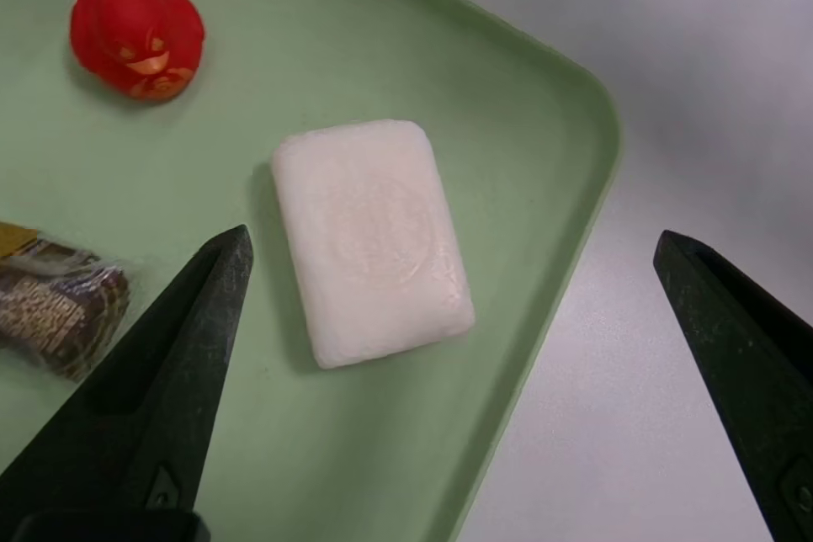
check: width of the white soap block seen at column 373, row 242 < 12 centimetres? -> Yes
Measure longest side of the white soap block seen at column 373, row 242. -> 8.3 centimetres
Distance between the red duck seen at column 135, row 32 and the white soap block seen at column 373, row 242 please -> 10.5 centimetres
